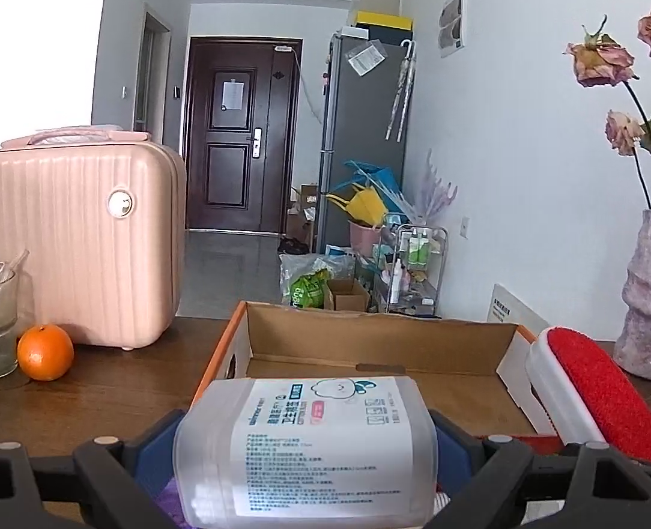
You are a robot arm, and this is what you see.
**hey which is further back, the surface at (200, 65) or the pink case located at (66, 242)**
The surface at (200, 65).

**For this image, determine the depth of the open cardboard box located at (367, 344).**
51.2 centimeters.

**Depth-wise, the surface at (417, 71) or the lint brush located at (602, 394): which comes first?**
The lint brush located at (602, 394).

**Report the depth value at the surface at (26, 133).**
231.8 centimeters.

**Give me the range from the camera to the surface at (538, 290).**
131.2 centimeters.

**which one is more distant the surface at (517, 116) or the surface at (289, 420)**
The surface at (517, 116).

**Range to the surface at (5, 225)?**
41.8 centimeters.

